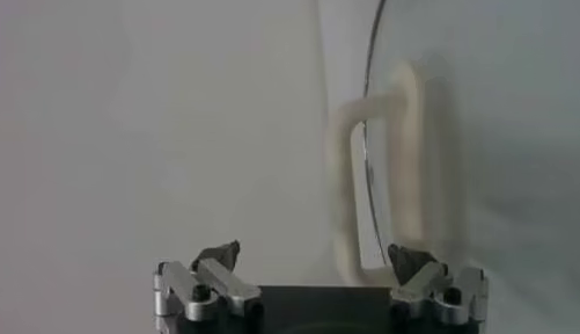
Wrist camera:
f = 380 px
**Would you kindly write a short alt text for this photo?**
A two-fingered gripper faces a pale surface with a cream loop-shaped part and a thin dark curved line.

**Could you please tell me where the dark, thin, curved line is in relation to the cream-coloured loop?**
The thin dark line passes behind the cream-coloured loop.

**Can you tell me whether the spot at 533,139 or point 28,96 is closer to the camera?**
The spot at 533,139 is in front.

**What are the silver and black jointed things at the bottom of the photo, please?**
Gripper fingers

